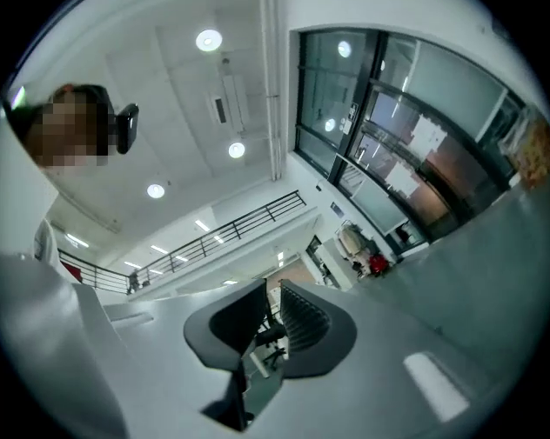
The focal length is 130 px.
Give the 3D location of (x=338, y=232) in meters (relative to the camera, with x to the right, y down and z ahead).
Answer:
(1.652, 0.345, 3.215)

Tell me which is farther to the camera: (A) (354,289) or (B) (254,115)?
(B) (254,115)

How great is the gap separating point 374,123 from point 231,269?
511.1cm

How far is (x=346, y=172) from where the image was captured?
2818 millimetres

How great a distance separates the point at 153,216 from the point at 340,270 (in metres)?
7.109

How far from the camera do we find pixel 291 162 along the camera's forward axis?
4.195 metres

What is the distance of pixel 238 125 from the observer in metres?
3.183

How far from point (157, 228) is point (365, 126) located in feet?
22.663

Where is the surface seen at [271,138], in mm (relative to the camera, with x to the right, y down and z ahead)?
(-93, -2500, 3676)

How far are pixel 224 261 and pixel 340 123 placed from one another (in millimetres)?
4458

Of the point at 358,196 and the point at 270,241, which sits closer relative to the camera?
the point at 358,196

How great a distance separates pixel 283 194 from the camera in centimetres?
480.6

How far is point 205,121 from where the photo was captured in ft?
10.032

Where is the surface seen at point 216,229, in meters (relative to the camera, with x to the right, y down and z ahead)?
(-1.937, 0.353, 4.141)

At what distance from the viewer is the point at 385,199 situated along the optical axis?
7.152 ft

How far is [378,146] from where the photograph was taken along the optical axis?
1.769 meters

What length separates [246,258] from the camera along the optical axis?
397.1 cm

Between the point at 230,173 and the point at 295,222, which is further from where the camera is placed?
the point at 230,173

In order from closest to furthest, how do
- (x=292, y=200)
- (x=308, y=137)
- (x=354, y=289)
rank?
(x=354, y=289), (x=308, y=137), (x=292, y=200)

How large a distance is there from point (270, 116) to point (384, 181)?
3.227 meters

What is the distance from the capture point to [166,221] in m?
4.240

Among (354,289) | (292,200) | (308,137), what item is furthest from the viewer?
(292,200)

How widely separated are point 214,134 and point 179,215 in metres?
3.156
